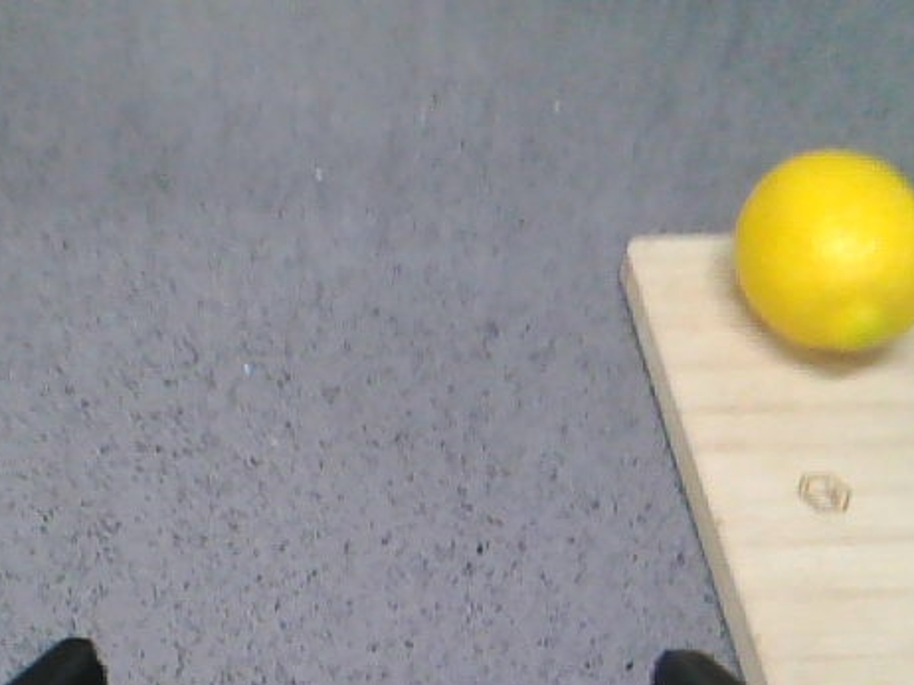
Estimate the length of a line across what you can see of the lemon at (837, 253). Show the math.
True size: about 7.3 cm
Edge pixels: (837, 151), (837, 349)
Apparent size = 349 - 151 = 198 px
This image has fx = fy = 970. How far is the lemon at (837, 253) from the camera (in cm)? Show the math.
Depth = focal length * true size / apparent size = 970 * 7.3 / 198 = 35.8 cm
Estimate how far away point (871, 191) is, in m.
0.35
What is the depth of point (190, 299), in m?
0.42
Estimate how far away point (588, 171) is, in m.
0.48
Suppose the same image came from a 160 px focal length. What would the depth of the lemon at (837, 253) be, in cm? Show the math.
Depth = focal length * true size / apparent size = 160 * 7.3 / 198 = 5.9 cm
